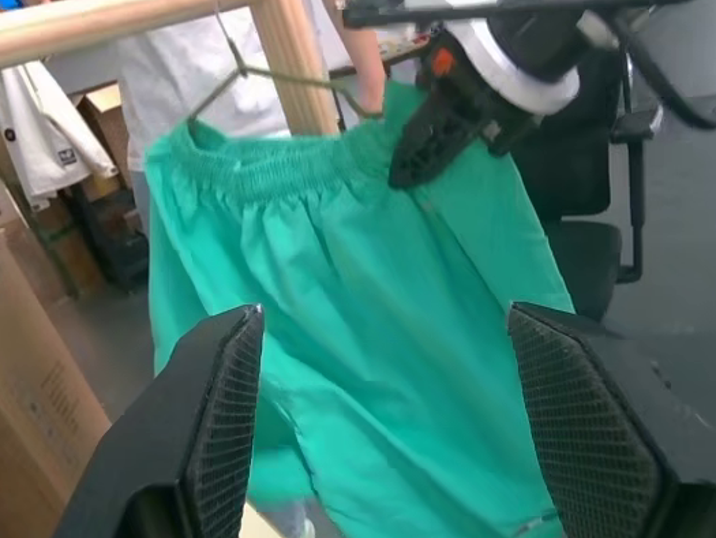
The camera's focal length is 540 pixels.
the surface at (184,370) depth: 3.1in
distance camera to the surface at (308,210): 14.4in
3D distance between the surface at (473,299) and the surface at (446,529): 6.4in
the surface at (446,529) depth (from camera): 14.6in
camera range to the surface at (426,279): 13.9in
